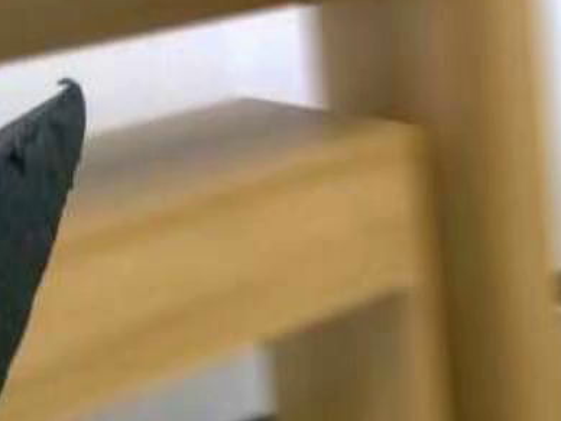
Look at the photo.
What's the camera depth reading for point (200, 233)? Round it. Say it as you would aloud.
=> Eighteen inches
is the camera less than 10 inches away from point (538, 164)
Reply YES or NO.
=> NO
Which is the far one, point (253, 255) or point (414, 113)?
=> Point (414, 113)
Give me the range from the camera to point (140, 333). Round it. Say it as you would aloud.
=> Seventeen inches
Point (394, 168) is further than point (74, 224) by how much? Round it. Say it as you would aloud.
=> Three inches
How far is point (394, 168) from point (74, 224)? Round it. Say it as you would aloud.
=> Nine inches
